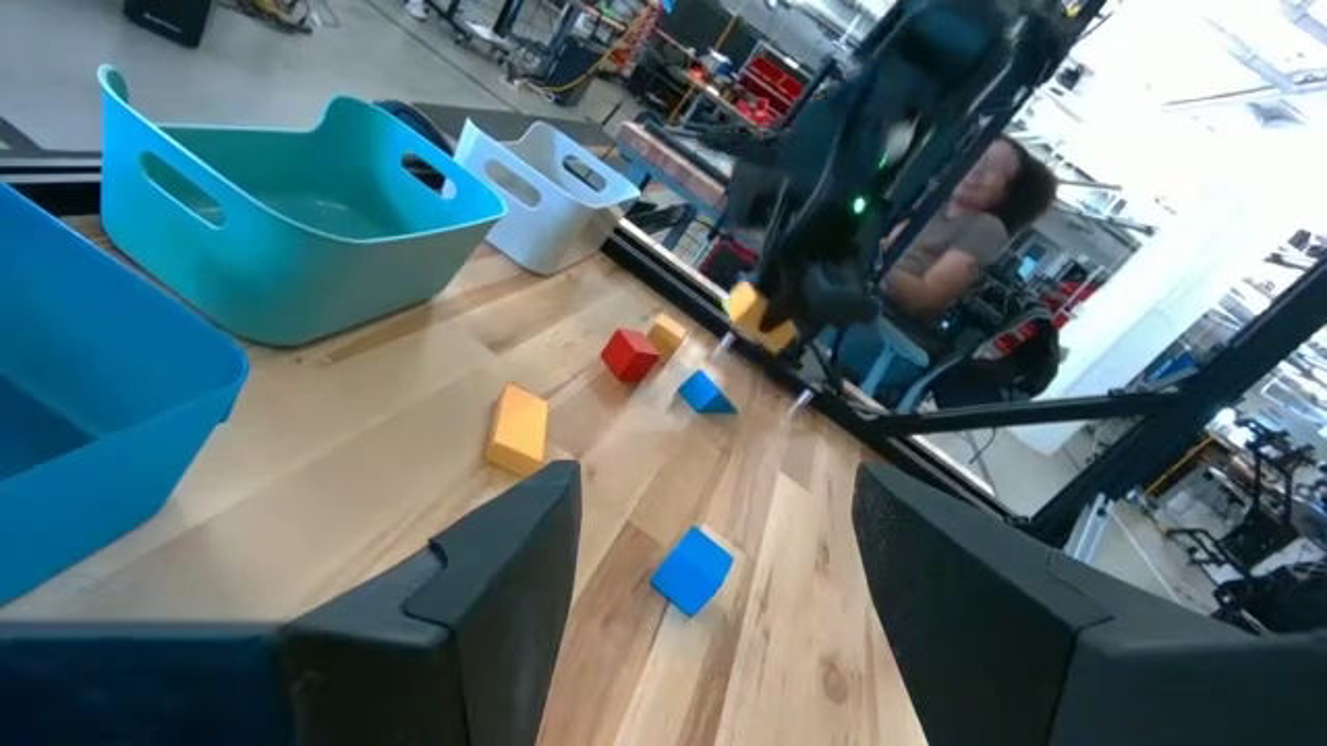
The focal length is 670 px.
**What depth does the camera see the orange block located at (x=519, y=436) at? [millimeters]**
Approximately 378 mm.

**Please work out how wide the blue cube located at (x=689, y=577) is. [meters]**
Approximately 0.032 m.

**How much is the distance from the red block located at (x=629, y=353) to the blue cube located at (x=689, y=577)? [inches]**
Approximately 8.6 in.

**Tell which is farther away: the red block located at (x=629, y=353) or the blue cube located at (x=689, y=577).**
The red block.

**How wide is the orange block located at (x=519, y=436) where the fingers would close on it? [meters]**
Approximately 0.032 m.

